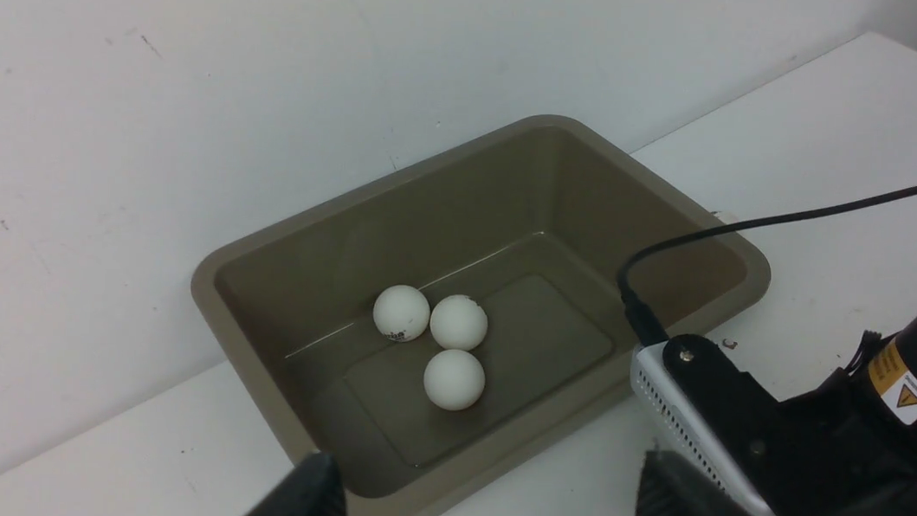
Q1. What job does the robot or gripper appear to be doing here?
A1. It seems to be picking up white balls from a bin or placing them into it.

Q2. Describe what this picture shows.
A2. Three white balls sit in a brownish-grey rectangular bin on a white surface, with dark gripper parts at the bottom edge and a black and silver device with a cable at the right.

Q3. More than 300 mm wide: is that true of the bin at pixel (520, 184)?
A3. no

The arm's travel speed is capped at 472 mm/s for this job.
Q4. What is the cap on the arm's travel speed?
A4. 472 mm/s

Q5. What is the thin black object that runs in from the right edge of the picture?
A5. It is a cable plugged into a black and silver device.

